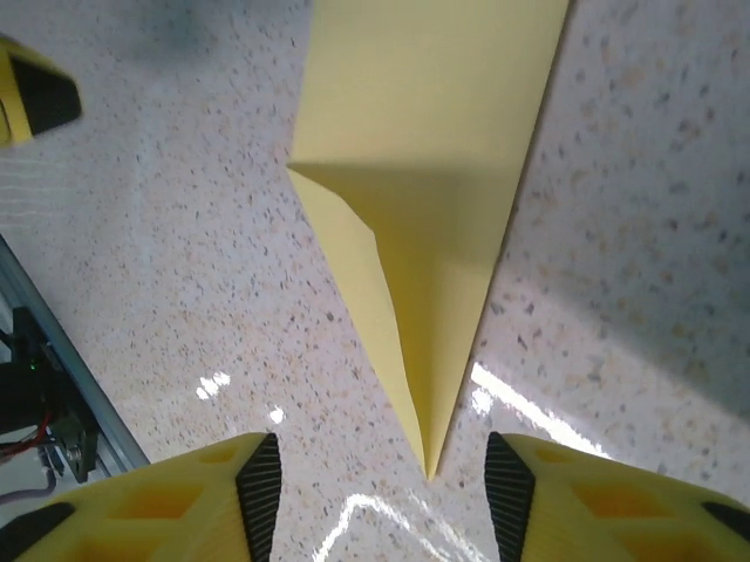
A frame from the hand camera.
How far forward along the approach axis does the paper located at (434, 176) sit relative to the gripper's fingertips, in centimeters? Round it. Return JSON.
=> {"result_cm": 8}
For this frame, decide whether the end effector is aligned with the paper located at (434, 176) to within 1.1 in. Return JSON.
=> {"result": false}
